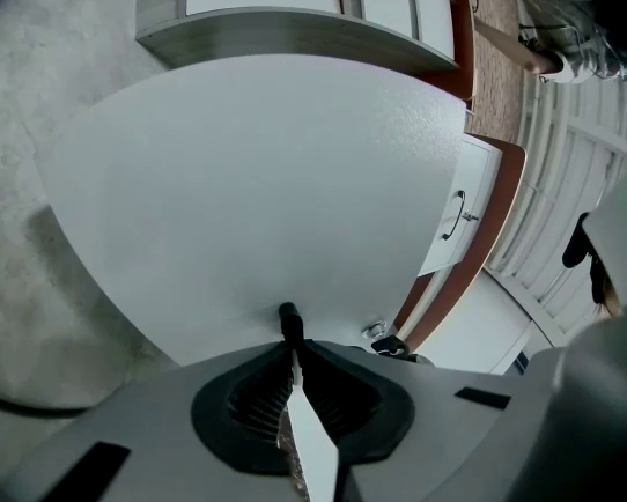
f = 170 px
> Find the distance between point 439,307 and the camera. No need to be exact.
22 in
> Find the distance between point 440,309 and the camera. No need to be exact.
22 in
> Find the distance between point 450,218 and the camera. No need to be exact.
13 in
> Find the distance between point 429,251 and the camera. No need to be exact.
14 in
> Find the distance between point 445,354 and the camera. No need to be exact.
38 in
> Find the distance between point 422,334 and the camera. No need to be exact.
25 in
